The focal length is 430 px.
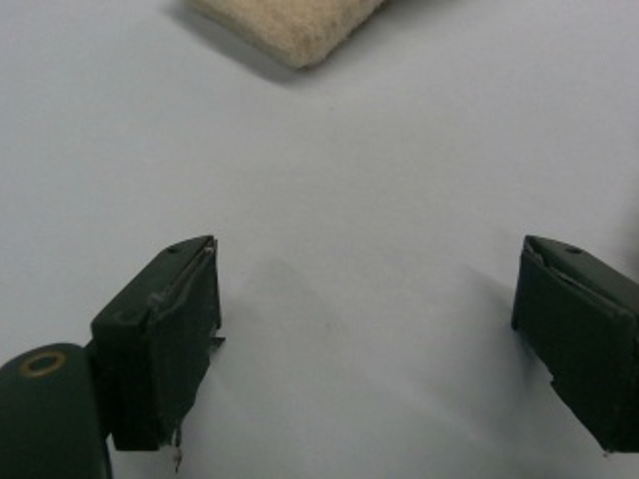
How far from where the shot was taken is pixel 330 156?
0.428ft

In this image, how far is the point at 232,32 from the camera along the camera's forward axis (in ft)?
0.514

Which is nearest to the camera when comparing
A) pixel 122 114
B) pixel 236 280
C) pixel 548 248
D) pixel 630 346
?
pixel 630 346

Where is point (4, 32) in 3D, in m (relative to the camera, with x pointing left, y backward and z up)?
(0.117, -0.164, 0.077)

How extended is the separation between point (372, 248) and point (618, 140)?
0.089 m

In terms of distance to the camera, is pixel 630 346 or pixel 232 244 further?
pixel 232 244

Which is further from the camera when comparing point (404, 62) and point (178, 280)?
point (404, 62)

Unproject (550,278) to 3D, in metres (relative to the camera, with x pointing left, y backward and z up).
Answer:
(-0.042, -0.078, -0.007)

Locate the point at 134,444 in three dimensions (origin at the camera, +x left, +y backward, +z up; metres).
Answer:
(0.028, -0.066, -0.031)

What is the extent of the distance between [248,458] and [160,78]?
123 millimetres

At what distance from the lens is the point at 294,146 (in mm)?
132

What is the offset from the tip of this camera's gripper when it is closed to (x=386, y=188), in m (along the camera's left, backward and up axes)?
(-0.008, -0.013, 0.023)

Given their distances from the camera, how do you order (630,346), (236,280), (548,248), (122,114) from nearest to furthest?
(630,346) < (548,248) < (236,280) < (122,114)

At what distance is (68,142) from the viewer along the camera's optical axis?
13.6cm

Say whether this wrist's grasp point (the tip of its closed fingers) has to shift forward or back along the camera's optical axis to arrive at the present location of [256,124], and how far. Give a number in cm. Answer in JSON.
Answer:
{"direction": "forward", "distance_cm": 2.5}

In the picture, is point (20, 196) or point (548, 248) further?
point (20, 196)

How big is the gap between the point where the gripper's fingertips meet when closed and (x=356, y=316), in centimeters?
1.2

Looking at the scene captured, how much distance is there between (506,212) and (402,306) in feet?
0.139

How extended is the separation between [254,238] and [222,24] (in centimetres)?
9.0

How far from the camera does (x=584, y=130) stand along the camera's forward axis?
0.446 ft

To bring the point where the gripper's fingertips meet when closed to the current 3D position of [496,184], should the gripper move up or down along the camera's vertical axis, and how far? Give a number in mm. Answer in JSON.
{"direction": "up", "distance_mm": 25}

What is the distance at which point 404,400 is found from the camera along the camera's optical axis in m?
0.097

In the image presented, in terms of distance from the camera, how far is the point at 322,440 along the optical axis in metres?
0.093

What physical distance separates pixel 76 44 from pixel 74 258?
0.091 meters

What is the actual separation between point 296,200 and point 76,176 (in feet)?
0.217

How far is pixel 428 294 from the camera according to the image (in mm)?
109

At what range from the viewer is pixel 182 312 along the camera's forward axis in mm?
73
